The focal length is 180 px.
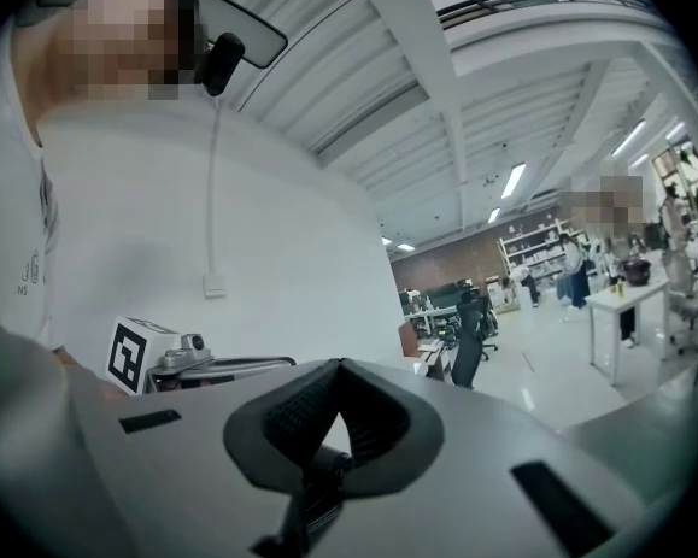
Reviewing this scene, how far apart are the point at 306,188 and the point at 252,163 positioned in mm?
457

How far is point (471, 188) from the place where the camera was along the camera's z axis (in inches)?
111.68

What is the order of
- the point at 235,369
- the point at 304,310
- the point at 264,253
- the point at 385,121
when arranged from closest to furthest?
the point at 235,369, the point at 264,253, the point at 304,310, the point at 385,121

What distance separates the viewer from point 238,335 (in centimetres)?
65.9

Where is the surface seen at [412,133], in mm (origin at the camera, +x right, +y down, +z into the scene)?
(663, -1470, 1489)

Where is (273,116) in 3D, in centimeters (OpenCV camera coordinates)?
(-55.8, -121.1, 100.6)

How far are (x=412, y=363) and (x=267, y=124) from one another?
189.0 centimetres

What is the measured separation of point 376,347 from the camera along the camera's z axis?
1.497m

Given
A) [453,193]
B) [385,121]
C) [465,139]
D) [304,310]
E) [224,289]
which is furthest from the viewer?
[453,193]

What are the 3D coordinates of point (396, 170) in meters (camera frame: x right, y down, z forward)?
(0.612, -1.383, 2.084)

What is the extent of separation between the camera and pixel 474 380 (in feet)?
6.340

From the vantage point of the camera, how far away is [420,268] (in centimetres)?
528.7

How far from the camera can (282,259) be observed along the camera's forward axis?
950 mm

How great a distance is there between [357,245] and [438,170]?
5.832 feet

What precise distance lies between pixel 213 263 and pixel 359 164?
1863mm

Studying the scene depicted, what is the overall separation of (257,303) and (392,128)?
1584 mm

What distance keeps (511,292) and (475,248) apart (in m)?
1.699

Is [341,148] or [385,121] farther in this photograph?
[341,148]

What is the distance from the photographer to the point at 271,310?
82.3 centimetres

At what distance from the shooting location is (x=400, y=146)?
165.9cm

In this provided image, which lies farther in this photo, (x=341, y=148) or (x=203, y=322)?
(x=341, y=148)

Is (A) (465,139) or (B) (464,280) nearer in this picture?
(A) (465,139)

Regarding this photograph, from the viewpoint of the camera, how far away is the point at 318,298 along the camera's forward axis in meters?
1.106
